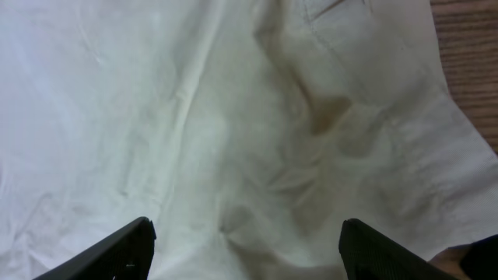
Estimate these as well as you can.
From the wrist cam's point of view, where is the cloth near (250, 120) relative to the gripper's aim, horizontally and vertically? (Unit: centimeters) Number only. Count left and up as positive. [-0.2, 1.4]
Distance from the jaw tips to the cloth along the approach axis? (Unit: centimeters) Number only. 8.0
